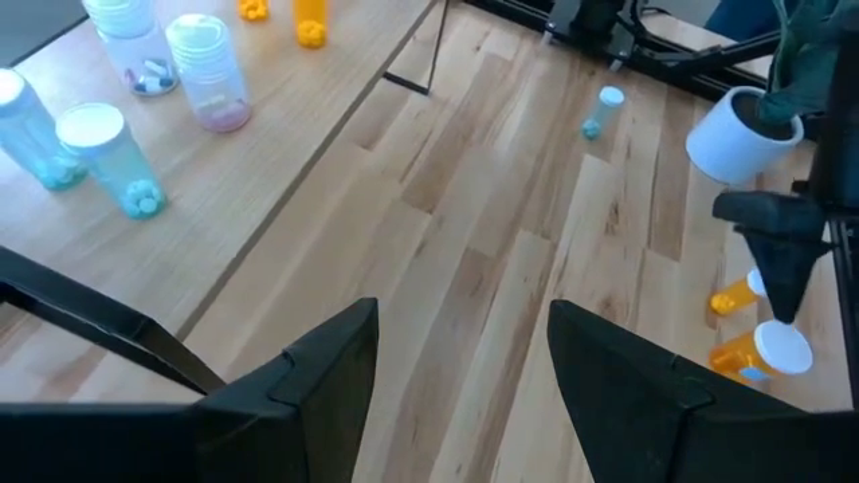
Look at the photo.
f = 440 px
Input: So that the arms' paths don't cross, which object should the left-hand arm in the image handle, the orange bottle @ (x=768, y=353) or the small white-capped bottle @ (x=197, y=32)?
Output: the small white-capped bottle
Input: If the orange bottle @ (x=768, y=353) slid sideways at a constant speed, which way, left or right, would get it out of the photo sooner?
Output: right
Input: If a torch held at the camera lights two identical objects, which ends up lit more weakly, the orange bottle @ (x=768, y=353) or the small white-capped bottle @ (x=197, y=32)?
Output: the orange bottle
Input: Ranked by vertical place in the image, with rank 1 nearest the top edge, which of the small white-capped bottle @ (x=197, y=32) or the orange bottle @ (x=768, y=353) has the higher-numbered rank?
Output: the orange bottle
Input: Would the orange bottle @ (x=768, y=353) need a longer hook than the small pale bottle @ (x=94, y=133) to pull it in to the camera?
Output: yes
